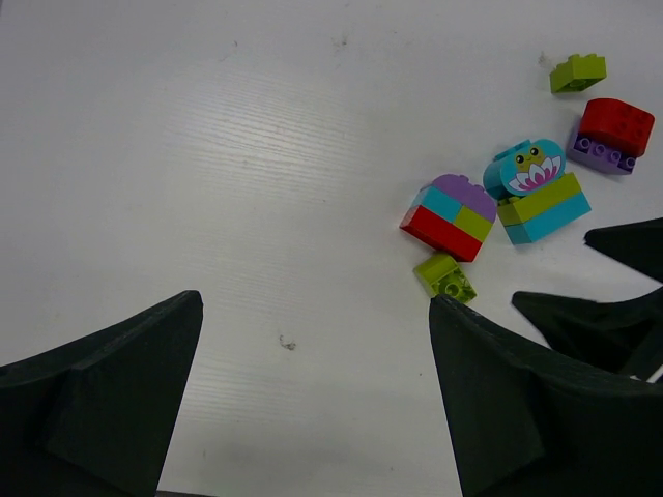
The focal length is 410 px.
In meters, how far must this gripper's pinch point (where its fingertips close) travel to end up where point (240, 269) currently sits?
0.209

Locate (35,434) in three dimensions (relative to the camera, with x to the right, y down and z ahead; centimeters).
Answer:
(-4.8, 3.0, 6.6)

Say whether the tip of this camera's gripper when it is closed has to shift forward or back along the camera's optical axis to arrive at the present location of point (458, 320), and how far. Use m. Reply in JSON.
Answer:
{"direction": "back", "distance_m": 0.034}

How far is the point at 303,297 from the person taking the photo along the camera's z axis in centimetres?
35.1

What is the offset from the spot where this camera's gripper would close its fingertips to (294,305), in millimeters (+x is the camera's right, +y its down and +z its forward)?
(-23, 27, 201)

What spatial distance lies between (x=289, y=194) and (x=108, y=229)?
0.508ft

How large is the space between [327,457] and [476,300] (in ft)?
0.626

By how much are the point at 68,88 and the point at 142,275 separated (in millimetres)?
169

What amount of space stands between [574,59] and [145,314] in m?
0.401

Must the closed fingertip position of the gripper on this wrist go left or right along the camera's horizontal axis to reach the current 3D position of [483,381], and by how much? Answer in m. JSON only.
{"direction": "right", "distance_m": 0.043}

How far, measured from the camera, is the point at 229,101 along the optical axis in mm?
348

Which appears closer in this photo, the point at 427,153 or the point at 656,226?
the point at 656,226

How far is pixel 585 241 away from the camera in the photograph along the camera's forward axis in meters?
0.295

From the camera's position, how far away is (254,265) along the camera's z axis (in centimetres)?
34.8

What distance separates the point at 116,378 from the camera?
90mm

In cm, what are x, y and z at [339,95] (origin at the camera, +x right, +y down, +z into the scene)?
(1.0, -14.1, 35.7)

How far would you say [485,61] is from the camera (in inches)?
14.62

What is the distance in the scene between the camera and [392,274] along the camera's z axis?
0.359m

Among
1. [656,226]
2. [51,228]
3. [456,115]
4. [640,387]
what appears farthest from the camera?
[456,115]

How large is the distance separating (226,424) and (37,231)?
225 mm

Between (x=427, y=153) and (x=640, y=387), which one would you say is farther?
(x=427, y=153)

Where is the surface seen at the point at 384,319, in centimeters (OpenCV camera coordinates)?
(5.1, 5.7, 35.8)

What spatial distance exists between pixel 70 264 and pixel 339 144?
0.248 m

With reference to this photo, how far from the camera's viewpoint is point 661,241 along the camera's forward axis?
0.810 feet

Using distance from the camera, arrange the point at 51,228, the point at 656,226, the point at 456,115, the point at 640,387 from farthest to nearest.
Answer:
the point at 456,115
the point at 51,228
the point at 656,226
the point at 640,387

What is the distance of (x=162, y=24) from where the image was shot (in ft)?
1.128

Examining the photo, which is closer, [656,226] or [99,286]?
[656,226]
